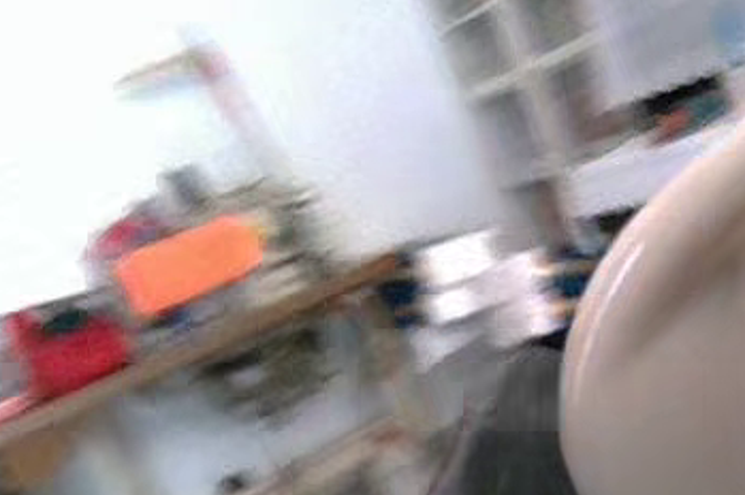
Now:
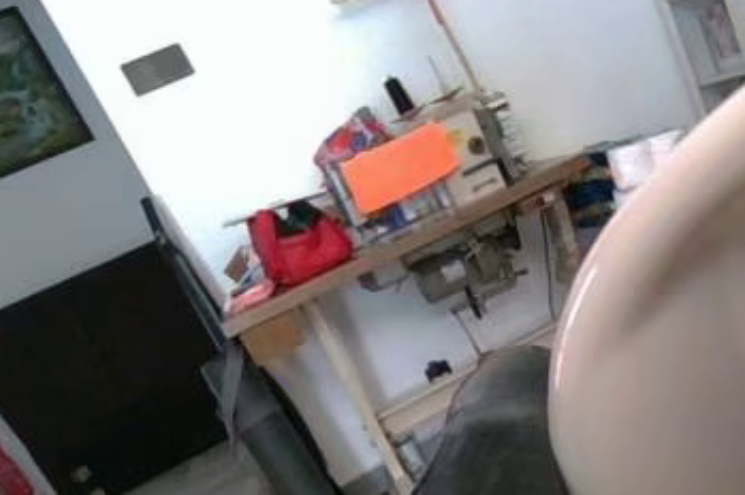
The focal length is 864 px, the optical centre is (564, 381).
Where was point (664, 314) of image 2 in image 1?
moved
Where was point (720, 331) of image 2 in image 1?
moved
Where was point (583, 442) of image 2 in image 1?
moved
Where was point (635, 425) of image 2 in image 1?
moved
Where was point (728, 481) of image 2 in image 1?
moved
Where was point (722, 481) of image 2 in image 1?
moved
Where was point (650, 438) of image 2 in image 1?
moved
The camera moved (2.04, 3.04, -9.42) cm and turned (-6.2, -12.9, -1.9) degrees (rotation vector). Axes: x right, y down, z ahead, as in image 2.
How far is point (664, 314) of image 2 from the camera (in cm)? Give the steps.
Same point in image 1: it moved, so can't triangulate
Depth by eye ≈ 6.0 cm
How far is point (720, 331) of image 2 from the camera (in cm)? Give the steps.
Same point in image 1: it moved, so can't triangulate
Depth by eye ≈ 6.0 cm
